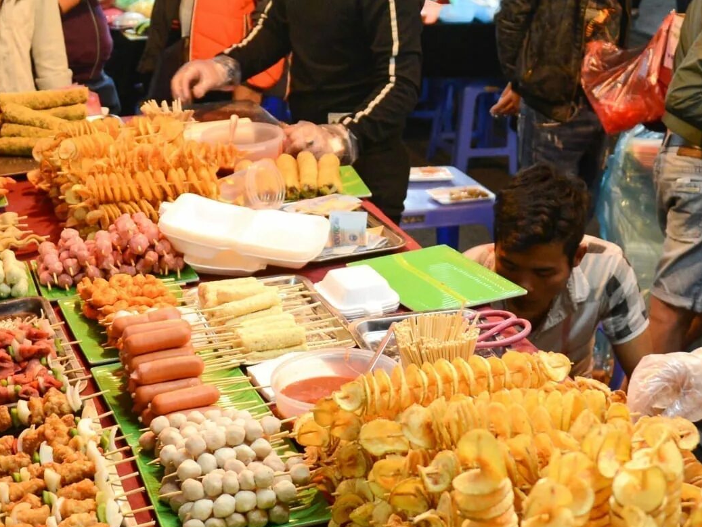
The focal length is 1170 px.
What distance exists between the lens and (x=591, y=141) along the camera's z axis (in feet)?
20.8

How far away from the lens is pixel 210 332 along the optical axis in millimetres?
3334

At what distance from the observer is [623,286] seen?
12.8 feet

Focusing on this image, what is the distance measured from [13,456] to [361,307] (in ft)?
3.84

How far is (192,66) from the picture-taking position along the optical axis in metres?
5.18

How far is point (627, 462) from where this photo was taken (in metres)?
1.84

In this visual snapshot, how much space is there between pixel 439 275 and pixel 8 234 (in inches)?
59.2

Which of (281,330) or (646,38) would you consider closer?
(281,330)

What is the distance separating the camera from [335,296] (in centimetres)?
354

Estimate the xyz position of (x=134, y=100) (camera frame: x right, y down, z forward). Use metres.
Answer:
(-1.46, -1.10, 7.82)

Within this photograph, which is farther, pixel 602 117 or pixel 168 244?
pixel 602 117

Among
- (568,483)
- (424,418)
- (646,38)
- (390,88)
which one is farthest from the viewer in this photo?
(646,38)

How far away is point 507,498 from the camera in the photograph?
1817mm

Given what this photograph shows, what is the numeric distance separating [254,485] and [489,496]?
0.90 m

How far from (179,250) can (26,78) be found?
1.92 m

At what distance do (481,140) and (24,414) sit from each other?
6047 mm

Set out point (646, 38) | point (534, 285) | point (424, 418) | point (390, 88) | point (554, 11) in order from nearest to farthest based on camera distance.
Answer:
point (424, 418), point (534, 285), point (390, 88), point (554, 11), point (646, 38)

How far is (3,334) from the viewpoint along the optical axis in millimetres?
3251

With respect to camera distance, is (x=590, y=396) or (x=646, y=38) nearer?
(x=590, y=396)

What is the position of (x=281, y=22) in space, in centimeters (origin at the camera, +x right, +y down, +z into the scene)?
(-31, -107, 517)

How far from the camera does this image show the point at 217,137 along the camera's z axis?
4709 mm

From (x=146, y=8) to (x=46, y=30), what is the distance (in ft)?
9.16

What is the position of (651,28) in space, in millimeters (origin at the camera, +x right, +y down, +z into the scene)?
(3224, -2522, 12671)
